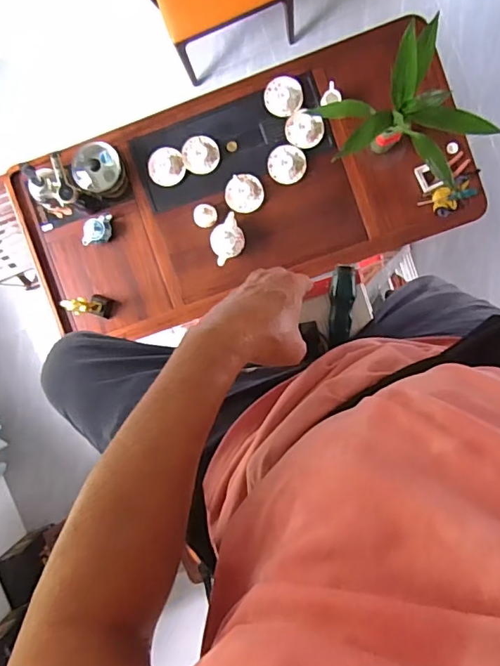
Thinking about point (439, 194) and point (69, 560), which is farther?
point (439, 194)

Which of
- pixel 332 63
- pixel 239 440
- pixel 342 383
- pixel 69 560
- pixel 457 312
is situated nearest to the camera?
pixel 69 560

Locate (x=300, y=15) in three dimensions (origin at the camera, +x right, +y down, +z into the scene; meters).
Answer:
(0.234, -1.467, 2.334)

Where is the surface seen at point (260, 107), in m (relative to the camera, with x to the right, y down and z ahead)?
(0.037, -0.776, 1.739)

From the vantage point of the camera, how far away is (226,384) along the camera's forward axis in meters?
0.404

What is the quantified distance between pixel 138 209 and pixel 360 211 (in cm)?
78.8

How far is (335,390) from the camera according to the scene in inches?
15.65

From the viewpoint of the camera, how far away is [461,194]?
1.677 metres

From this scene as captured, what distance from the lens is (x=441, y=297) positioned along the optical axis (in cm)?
65.6

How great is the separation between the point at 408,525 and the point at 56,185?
178.6 cm

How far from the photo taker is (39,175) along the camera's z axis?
1.745 m

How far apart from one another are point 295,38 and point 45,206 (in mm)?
1399

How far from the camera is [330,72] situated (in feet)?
5.552

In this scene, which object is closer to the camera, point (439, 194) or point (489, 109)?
point (439, 194)

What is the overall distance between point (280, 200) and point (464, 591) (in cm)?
164.5

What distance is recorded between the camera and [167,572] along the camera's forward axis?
358 mm

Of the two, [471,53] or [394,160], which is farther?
[471,53]

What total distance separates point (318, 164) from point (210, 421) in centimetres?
151.9

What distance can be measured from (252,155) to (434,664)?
5.723 feet

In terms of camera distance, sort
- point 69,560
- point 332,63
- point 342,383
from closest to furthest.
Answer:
point 69,560
point 342,383
point 332,63

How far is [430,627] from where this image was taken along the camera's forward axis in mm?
189

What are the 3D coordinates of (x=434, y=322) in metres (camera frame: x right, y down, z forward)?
(0.223, -0.013, 0.607)

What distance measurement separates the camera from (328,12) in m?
2.325
